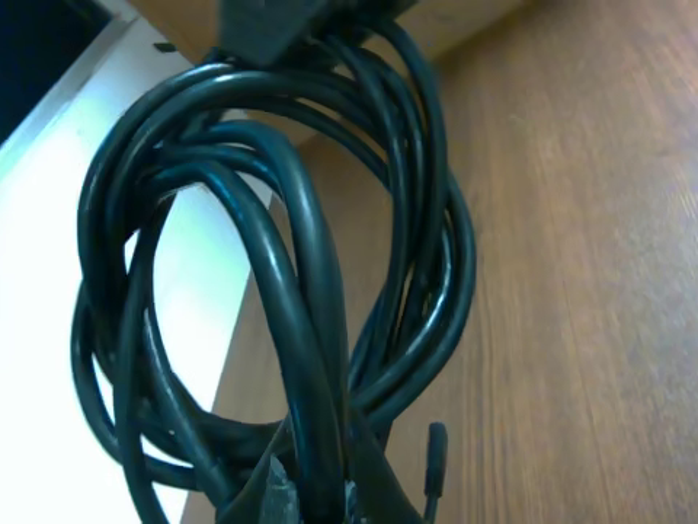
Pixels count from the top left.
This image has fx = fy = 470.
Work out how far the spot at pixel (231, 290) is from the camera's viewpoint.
30.4 inches.
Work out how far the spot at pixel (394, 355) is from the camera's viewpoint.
5.2 inches.
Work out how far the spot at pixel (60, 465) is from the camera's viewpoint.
19.6 inches.
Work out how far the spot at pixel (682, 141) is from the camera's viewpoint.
17.0 inches.
